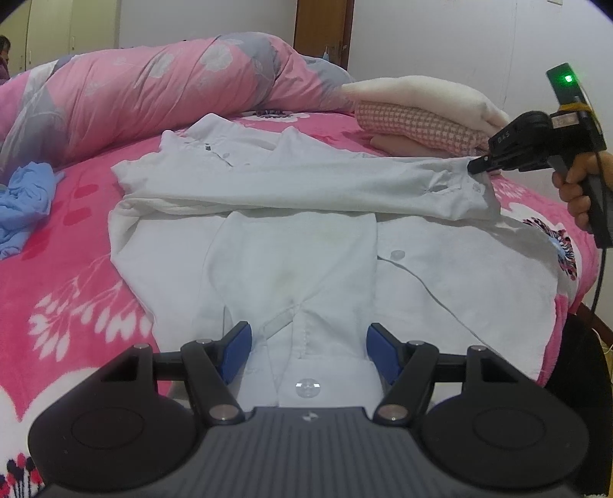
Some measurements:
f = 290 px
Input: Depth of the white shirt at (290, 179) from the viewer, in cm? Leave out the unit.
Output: 28.3
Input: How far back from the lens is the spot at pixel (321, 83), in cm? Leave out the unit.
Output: 81.3
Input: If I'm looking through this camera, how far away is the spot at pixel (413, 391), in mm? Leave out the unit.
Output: 67
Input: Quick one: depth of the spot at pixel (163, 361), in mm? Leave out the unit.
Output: 83
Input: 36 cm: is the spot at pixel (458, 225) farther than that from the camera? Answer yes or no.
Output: No
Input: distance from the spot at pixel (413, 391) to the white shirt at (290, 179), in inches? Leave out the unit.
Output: 9.9
